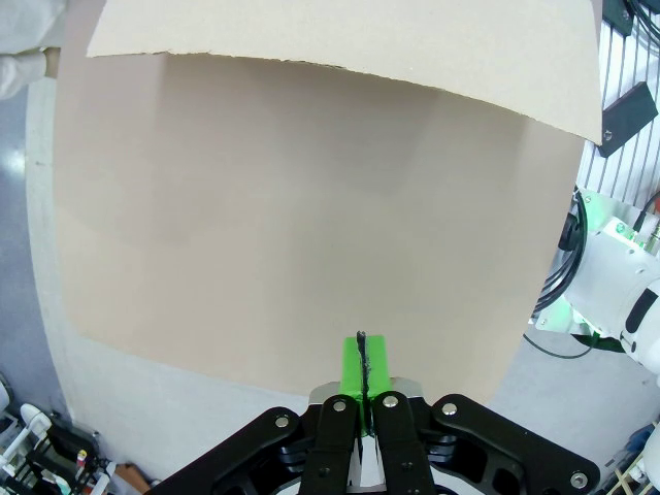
Query: The point at 272,231 and the point at 131,461: which is further from the camera?
Result: The farther one is the point at 131,461.
Query: how far away is the point at 437,372 from the camera in this shot
Answer in m.
Result: 0.421 m, roughly.
Query: Compare the point at 518,437 with the point at 118,198: which one is closer to the camera?
Result: The point at 518,437, it seems.
Query: Which is further off, the point at 319,209 or the point at 614,401?
Result: It's the point at 614,401.
Query: From the point at 272,231, how far is the point at 614,401 (m)?
Result: Around 1.929 m, point to point.
Query: Kindly provide the distance between the point at 518,437 and the point at 319,209. Answer in m.
Result: I'd say 0.301 m.
